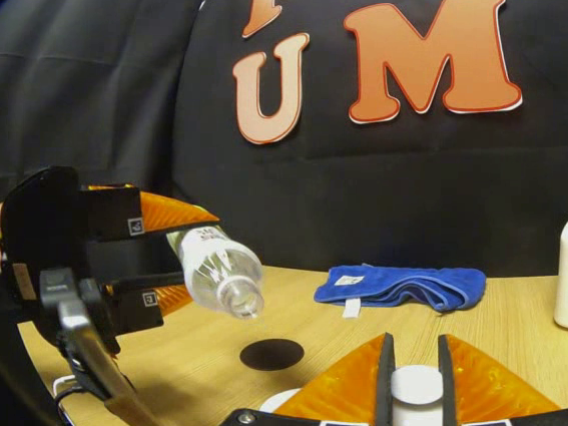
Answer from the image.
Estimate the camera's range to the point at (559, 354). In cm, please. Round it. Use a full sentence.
From where the picture was taken, the point at (559, 354) is about 23 cm away.

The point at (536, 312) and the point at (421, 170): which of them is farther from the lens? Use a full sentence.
Of the two, the point at (536, 312) and the point at (421, 170), the farther is the point at (421, 170).

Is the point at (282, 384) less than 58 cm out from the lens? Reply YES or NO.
YES

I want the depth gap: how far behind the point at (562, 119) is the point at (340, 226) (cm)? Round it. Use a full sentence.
The depth gap between the point at (562, 119) and the farther point at (340, 226) is 36 cm.

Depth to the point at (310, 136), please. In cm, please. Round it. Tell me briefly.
The point at (310, 136) is at a depth of 70 cm.

